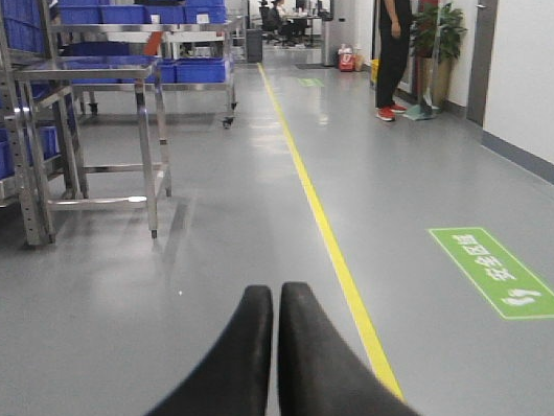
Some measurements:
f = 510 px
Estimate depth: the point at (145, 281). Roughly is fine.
It's roughly 79 in from the lens.
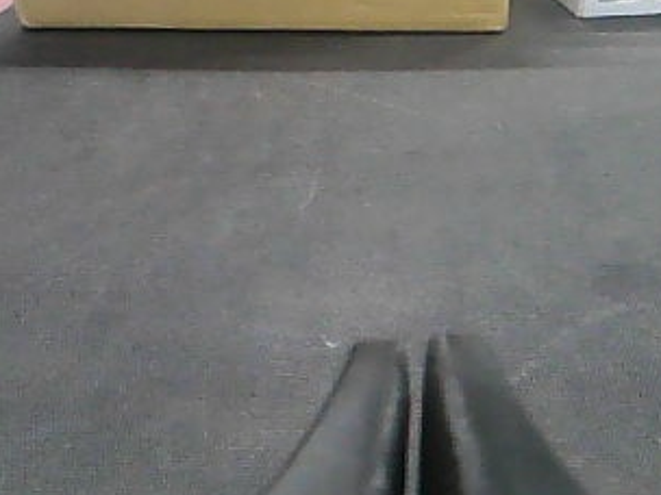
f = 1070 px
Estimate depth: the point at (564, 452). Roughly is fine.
It's roughly 16 in from the lens.
